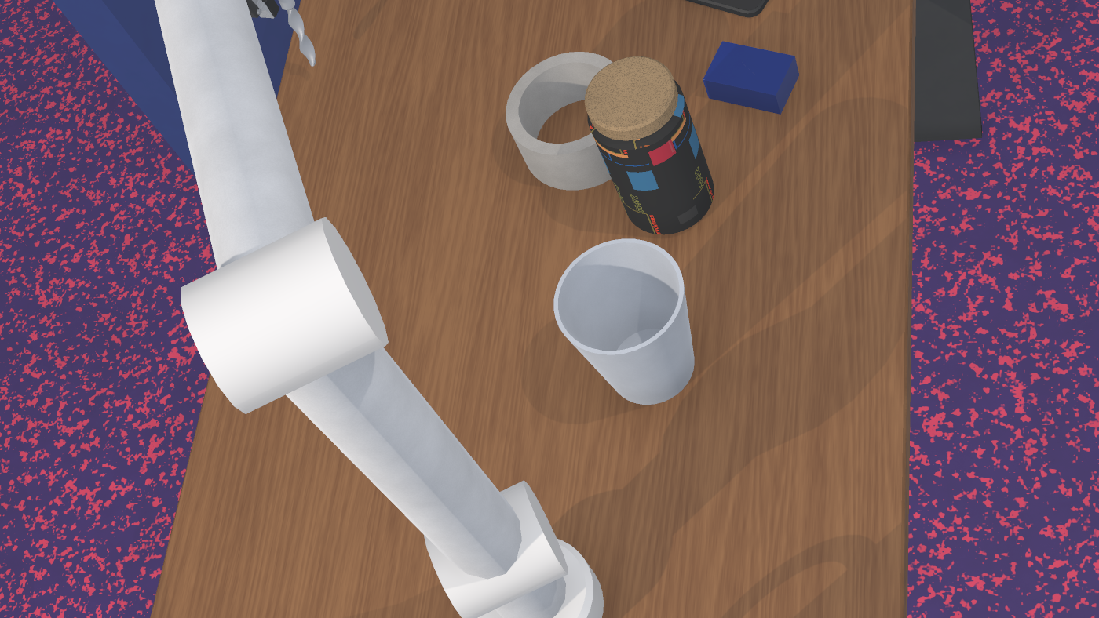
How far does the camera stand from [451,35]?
1.373 meters

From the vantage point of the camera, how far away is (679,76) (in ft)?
4.216

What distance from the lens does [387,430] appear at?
2.569 ft

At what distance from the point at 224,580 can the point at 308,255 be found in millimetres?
547

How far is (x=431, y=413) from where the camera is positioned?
82.5cm

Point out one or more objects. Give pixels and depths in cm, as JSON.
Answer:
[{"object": "cup", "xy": [627, 314], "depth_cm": 115.8}]

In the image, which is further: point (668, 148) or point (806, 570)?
point (668, 148)

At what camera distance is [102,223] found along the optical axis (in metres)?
2.597

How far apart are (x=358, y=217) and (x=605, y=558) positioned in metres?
0.368

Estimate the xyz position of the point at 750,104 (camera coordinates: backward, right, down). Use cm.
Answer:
(-124.7, 15.3, -15.6)

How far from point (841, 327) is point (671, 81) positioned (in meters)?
0.207

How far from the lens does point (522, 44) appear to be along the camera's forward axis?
134.7 cm

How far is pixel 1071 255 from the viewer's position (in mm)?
2104

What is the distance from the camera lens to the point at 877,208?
46.29 inches

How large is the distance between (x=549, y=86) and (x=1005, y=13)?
125.0cm

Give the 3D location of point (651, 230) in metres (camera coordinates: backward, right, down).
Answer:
(-1.207, 0.075, -0.058)

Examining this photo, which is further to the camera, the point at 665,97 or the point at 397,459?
the point at 665,97

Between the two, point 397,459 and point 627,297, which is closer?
point 397,459
